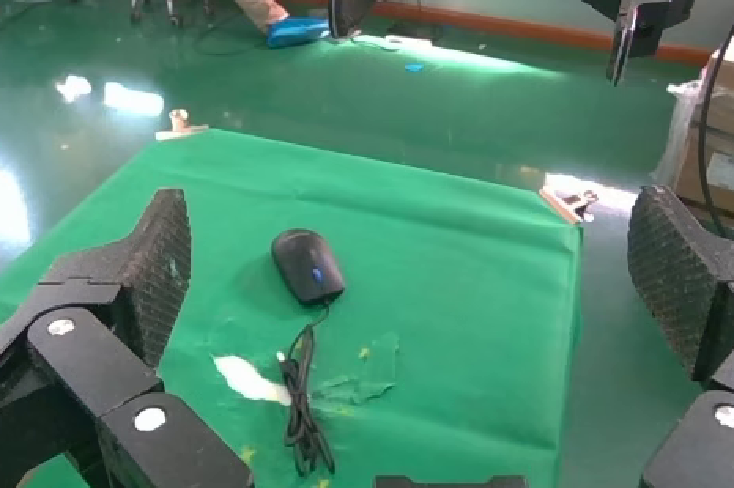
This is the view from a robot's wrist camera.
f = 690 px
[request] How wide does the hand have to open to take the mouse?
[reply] roughly 5.6 cm
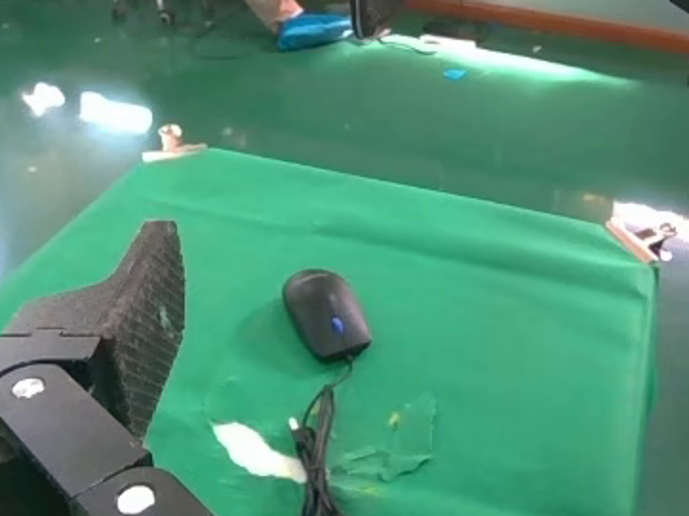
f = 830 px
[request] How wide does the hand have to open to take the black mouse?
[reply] roughly 5.7 cm
